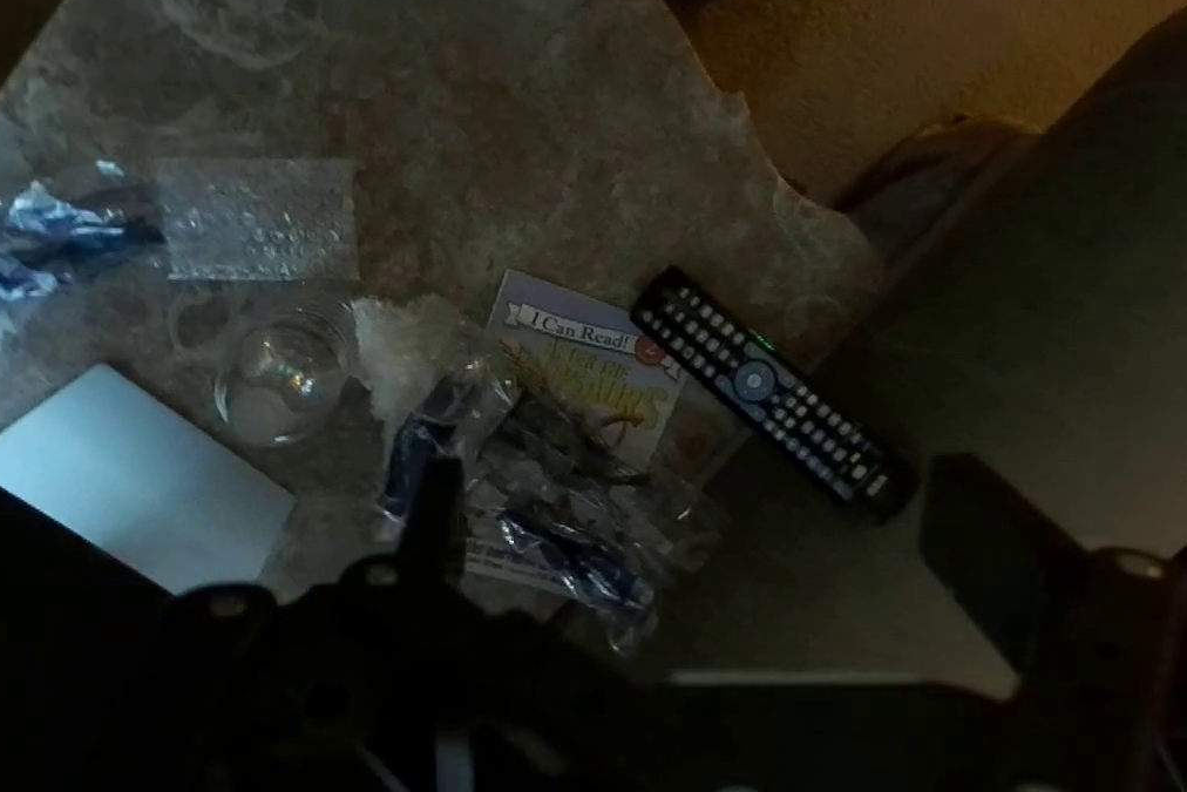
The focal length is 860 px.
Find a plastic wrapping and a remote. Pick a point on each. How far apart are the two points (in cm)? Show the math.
Plastic wrapping: at (258, 212), depth ~ 58.4 cm
Remote: at (727, 356), depth ~ 56.3 cm
Offset in the image plane ~ 32.9 cm
Depth offset = 58.4 - 56.3 = 2.1 cm
Straight-line distance = sqrt(offset in the image plane**2 + depth offset**2) = sqrt(32.9**2 + 2.1**2) = 33.0 cm
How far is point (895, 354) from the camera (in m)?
0.575
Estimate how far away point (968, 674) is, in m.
0.530
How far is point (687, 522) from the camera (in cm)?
59.6
